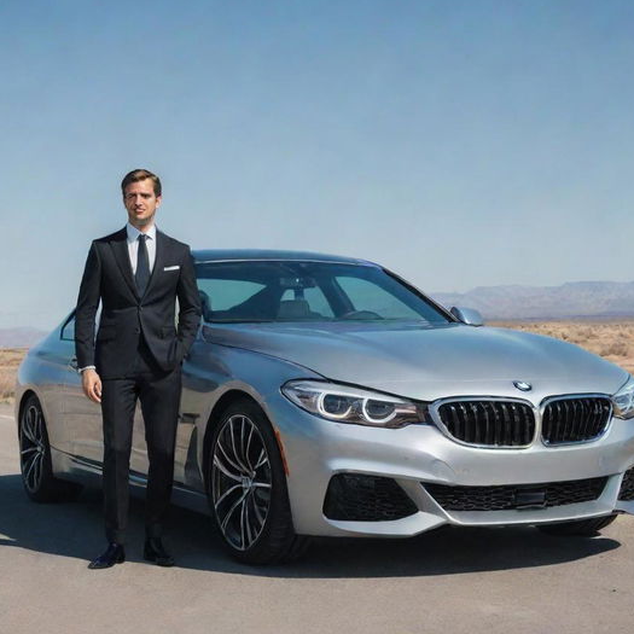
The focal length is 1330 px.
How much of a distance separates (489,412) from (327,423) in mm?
783

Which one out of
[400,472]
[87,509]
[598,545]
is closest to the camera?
[400,472]

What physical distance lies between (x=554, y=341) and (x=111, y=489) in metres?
2.54

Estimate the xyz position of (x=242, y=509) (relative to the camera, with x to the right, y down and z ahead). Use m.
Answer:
(-0.38, 0.98, 6.83)

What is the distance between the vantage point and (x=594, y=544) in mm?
7402

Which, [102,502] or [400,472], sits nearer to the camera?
[400,472]

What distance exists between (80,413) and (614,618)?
4.18 meters

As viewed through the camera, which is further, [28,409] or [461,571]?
[28,409]

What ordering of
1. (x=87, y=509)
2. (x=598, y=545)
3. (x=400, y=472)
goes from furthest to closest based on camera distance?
(x=87, y=509) → (x=598, y=545) → (x=400, y=472)

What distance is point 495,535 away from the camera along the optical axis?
7676 millimetres

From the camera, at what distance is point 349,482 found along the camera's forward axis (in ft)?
20.7

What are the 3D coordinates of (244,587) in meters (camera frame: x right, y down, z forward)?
(-0.34, 1.28, 6.33)

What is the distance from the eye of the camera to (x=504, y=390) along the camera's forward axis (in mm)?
6443

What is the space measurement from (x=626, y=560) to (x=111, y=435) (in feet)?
8.99

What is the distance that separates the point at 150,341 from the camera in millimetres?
6828

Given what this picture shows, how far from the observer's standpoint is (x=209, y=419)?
278 inches

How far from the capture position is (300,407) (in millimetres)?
6375

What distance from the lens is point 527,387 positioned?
257 inches

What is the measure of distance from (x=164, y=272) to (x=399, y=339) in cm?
127

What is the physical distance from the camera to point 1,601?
6.15 m

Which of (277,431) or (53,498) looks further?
(53,498)

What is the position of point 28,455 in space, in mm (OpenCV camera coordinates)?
(-2092, 1006, 9676)

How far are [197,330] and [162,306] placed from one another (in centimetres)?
33
